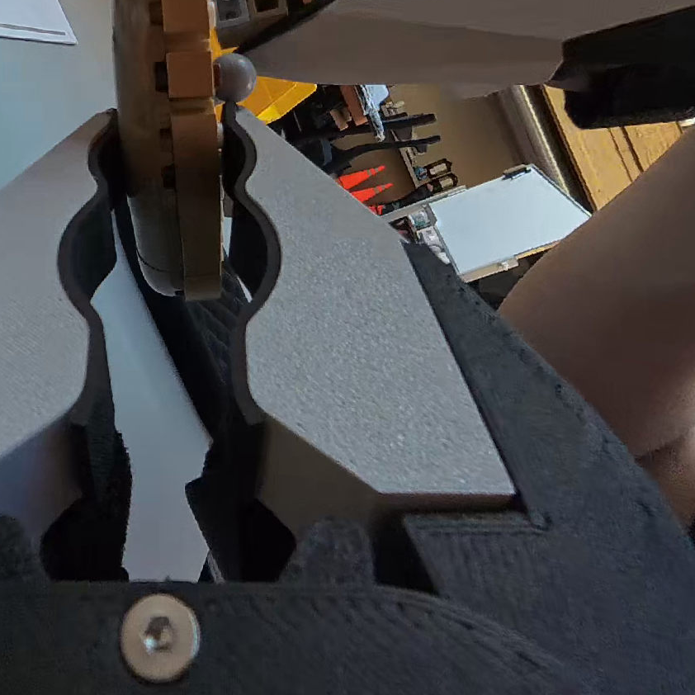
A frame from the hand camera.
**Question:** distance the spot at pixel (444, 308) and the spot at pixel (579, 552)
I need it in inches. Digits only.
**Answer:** 1.2

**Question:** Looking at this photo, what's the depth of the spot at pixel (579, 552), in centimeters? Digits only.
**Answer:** 7.2

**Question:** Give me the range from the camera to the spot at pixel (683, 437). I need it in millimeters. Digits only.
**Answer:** 386

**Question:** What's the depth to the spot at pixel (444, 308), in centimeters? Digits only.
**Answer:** 9.1

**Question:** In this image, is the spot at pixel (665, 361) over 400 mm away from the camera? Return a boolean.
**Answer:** False

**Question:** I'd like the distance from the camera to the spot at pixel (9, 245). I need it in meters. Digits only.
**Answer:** 0.085

